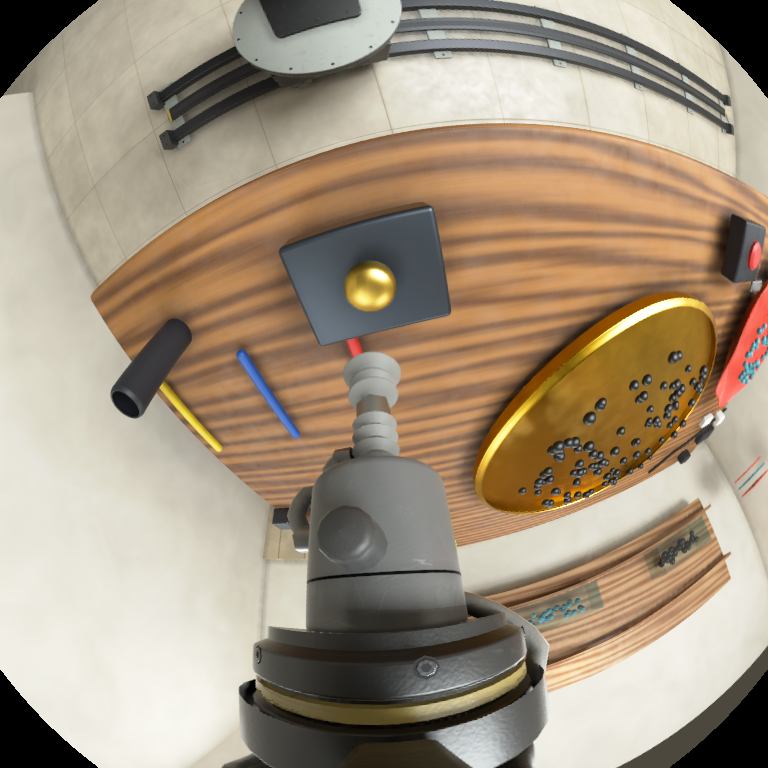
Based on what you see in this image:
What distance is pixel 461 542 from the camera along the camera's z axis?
1.067 meters

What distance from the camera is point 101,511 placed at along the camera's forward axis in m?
0.716

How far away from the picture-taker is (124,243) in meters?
0.777

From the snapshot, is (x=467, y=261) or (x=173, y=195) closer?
(x=467, y=261)

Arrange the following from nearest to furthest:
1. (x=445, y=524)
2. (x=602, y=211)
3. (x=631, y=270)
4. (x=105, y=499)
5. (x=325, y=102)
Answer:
(x=445, y=524) → (x=602, y=211) → (x=631, y=270) → (x=325, y=102) → (x=105, y=499)

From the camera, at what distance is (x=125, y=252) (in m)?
0.804

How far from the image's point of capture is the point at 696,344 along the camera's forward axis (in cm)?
39.7

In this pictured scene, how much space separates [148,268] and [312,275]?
258 mm

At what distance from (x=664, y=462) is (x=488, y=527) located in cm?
99.1

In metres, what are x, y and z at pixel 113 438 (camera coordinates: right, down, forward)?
(-1.251, 0.252, 0.899)

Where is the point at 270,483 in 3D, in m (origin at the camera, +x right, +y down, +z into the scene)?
(-0.275, 0.241, 0.634)

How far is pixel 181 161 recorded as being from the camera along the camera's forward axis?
2.078 feet

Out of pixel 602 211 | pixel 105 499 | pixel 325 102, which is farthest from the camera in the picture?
pixel 105 499

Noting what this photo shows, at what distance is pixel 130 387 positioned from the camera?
9.17 inches

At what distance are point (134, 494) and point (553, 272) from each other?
1.683 metres

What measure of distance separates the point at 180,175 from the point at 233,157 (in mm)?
229

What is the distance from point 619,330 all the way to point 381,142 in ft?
1.377

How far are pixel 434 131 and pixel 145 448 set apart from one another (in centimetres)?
164.5

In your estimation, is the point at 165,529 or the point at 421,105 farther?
the point at 165,529

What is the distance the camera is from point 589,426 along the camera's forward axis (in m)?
0.546

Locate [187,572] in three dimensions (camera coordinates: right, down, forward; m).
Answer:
(-1.057, 1.014, 1.060)

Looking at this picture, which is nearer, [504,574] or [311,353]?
[311,353]

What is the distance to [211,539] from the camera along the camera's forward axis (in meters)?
1.345
